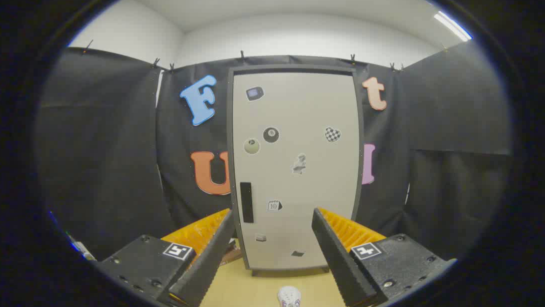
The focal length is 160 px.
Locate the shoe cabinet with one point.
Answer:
(296, 165)

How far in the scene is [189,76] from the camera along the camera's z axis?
944 millimetres

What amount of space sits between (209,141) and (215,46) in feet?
3.36

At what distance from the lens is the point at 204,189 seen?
3.228 feet

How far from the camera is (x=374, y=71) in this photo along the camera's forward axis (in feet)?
2.95

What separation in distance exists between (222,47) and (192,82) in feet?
1.71

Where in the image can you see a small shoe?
(289, 301)

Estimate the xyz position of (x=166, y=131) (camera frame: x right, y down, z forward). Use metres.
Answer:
(-0.738, -0.168, 0.941)

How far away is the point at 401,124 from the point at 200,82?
1487 millimetres

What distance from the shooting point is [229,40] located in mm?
1069

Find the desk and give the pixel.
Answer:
[245,289]

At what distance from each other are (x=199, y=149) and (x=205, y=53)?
3.281ft

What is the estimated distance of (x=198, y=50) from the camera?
1.08m

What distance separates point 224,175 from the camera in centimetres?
98.0

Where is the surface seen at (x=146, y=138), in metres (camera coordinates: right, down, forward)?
(-0.847, -0.100, 0.837)

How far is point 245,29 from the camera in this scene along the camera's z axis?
3.478 ft

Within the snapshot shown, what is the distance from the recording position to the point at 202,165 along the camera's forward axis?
3.206 feet
